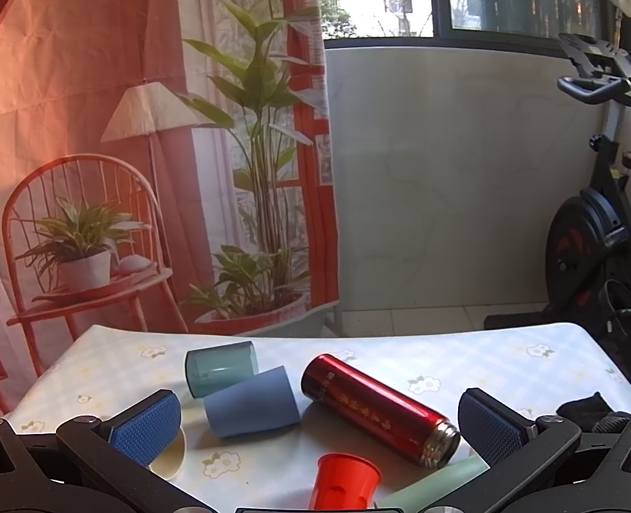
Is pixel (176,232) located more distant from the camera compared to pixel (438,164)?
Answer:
no
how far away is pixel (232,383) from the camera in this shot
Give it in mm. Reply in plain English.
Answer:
Pixel (232,383) appears at a camera distance of 526 millimeters.
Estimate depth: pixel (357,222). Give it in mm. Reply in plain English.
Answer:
The estimated depth of pixel (357,222) from the camera is 1562 millimeters.
